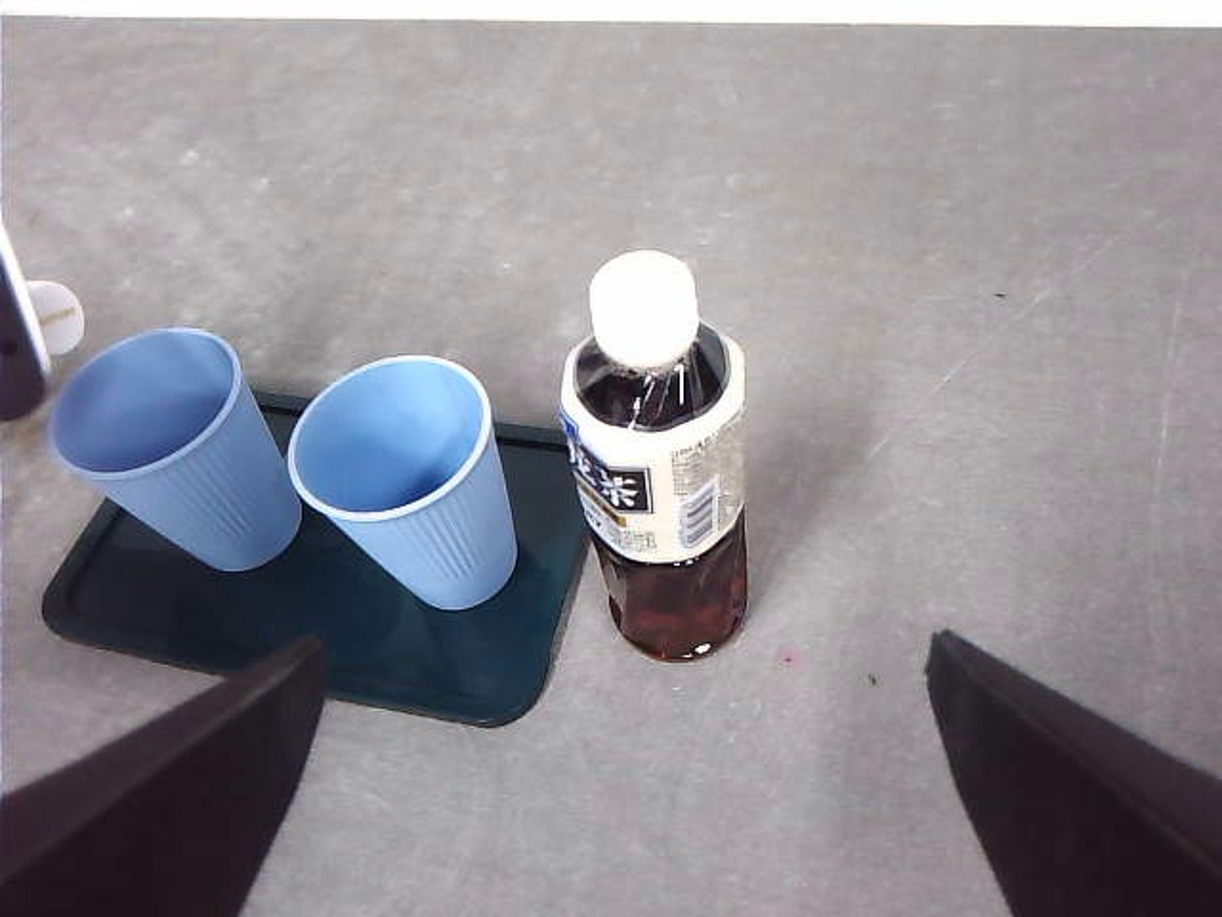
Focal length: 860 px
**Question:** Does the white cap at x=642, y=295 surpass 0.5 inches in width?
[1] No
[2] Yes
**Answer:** 2

